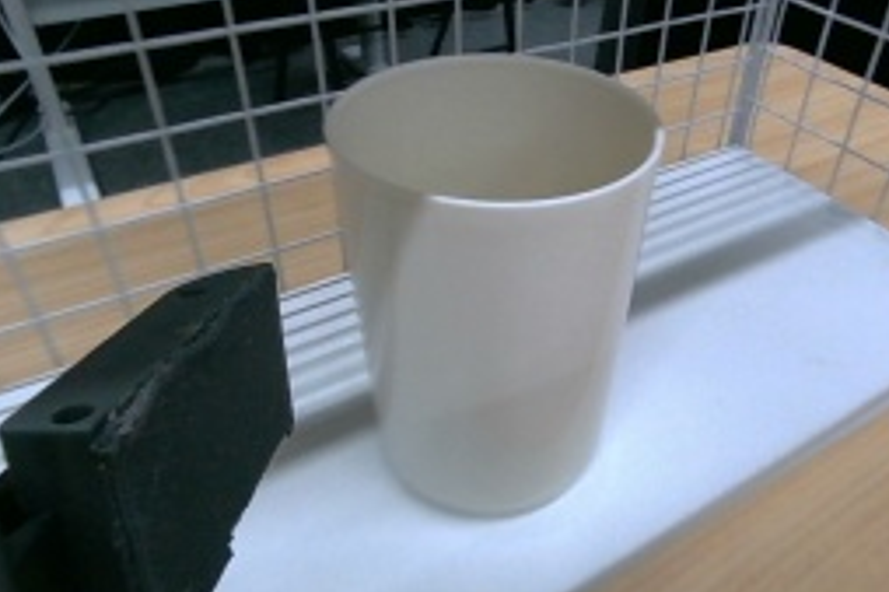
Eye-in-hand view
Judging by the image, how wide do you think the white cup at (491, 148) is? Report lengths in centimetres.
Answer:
6.3
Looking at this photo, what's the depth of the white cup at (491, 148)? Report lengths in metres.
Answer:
0.207
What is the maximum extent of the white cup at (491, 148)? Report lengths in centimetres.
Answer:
11.9
